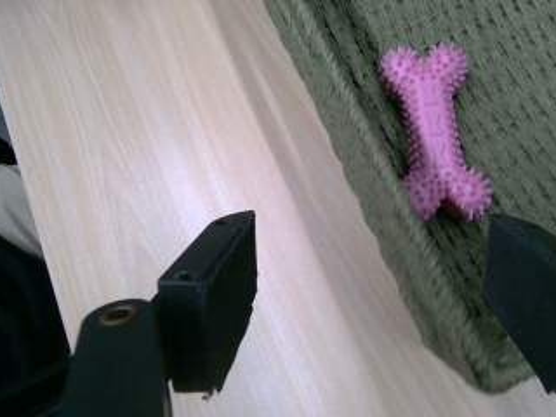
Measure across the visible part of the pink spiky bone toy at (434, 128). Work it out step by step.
Actual size ≈ 9.8 cm
Edge pixels: (422, 59), (450, 209)
Apparent size = sqrt((450 - 422)^2 + (209 - 59)^2) = 153 px
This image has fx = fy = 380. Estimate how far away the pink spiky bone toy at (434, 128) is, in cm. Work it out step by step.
Distance = focal length * actual size / apparent size = 380 * 9.8 / 153 = 24.3 cm
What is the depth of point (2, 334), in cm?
33.7
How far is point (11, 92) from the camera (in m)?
0.317
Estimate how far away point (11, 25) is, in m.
0.334
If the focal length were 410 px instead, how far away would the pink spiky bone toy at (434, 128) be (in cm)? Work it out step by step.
Distance = focal length * actual size / apparent size = 410 * 9.8 / 153 = 26.3 cm
